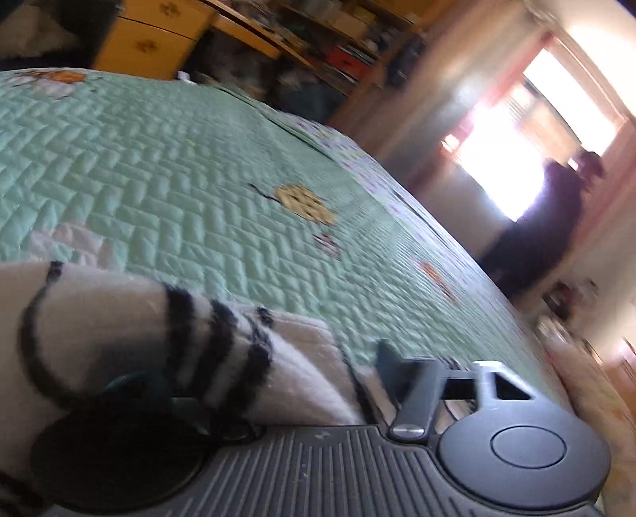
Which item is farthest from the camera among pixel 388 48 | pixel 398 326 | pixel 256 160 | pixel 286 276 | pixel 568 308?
pixel 568 308

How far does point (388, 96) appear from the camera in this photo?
1.776 metres

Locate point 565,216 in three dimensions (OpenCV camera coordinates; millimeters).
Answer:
(1435, -342, 1289)

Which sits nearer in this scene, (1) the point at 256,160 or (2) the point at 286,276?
(2) the point at 286,276

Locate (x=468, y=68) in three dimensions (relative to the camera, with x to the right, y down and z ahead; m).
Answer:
(1.065, -1.500, 1.575)

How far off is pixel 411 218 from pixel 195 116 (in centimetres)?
67.8

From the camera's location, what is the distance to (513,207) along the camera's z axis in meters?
2.007

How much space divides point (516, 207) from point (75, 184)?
2602 mm

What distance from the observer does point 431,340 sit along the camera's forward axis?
304 mm

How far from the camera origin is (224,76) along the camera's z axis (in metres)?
1.435

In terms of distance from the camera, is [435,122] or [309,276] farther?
[435,122]

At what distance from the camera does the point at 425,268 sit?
0.518 meters

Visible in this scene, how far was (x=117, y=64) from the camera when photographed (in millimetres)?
632

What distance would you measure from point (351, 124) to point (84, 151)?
6.684 ft

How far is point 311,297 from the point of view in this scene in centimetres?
21.6

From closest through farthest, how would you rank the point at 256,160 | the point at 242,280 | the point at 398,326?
the point at 242,280, the point at 398,326, the point at 256,160

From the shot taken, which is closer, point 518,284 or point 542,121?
point 518,284

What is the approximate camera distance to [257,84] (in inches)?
63.74

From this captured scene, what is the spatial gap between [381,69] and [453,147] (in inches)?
29.71

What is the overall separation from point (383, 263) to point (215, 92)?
44.7 cm

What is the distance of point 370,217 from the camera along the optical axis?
0.488 metres

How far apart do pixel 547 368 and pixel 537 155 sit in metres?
1.967

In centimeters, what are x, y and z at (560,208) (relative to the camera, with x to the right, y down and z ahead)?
(139.2, -38.5, 128.6)
